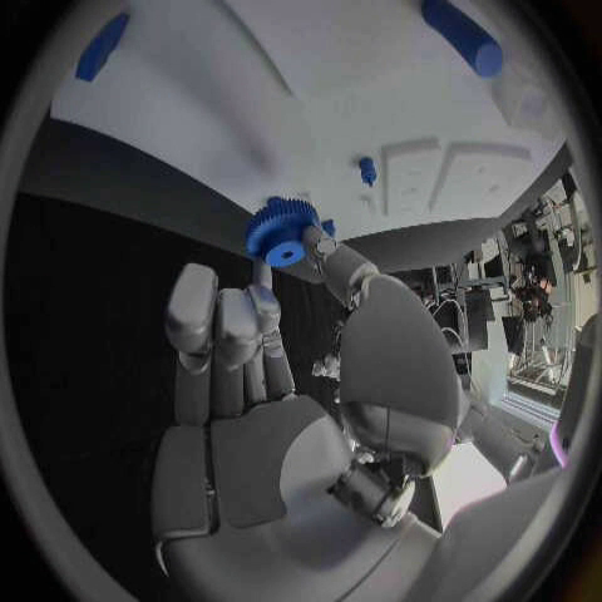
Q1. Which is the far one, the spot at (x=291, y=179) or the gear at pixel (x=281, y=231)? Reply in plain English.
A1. the spot at (x=291, y=179)

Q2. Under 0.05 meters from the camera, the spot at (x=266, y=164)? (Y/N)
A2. N

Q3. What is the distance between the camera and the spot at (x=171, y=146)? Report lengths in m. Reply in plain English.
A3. I'd estimate 0.089 meters.

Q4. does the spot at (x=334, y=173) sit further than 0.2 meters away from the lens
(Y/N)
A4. N

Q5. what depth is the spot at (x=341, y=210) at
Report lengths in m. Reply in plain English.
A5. Around 0.211 meters.

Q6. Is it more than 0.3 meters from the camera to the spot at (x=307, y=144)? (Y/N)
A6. N

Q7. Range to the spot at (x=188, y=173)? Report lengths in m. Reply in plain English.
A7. 0.123 meters.

